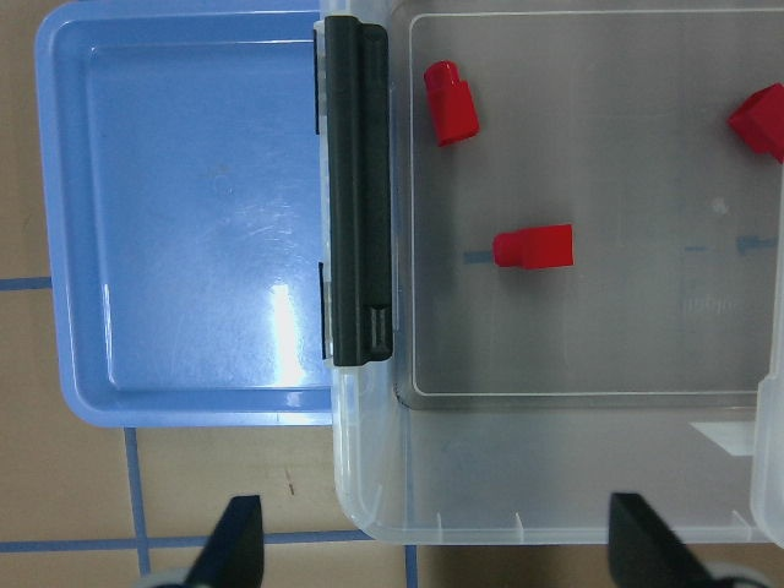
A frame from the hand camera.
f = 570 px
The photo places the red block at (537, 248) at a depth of 428 millimeters.
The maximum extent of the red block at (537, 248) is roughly 58 millimeters.
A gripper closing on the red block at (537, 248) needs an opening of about 31 millimeters.
